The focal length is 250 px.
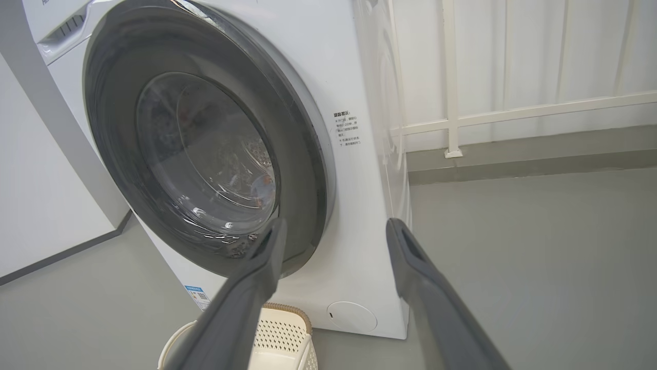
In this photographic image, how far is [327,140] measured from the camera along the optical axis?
342 millimetres

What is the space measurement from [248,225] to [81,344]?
77.7 centimetres

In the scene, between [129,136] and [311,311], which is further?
[311,311]

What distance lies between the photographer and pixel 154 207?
1.672ft

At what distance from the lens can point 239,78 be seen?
0.302 meters

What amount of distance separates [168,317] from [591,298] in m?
1.084

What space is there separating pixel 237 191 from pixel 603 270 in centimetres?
84.5

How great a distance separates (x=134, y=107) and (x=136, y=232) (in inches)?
52.73

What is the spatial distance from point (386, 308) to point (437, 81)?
0.879 metres

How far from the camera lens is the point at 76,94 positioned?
443mm

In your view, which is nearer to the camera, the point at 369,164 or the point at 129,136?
the point at 369,164

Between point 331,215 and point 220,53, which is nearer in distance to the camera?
point 220,53

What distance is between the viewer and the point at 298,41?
298 mm

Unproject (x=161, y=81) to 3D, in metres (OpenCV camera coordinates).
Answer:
(-0.269, -0.164, 0.403)

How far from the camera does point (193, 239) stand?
50.7 centimetres

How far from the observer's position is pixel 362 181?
1.179 ft

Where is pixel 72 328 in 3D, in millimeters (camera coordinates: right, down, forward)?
(-874, 502, 809)

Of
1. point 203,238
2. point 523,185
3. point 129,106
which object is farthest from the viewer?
point 523,185

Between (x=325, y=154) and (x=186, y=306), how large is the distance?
76.1cm

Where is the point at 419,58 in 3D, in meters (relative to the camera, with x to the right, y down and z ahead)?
(0.357, -0.481, 0.965)

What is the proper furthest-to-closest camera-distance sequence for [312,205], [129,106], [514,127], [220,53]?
[514,127] → [129,106] → [312,205] → [220,53]

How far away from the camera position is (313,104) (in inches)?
12.95

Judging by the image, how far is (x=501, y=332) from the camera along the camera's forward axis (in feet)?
1.588
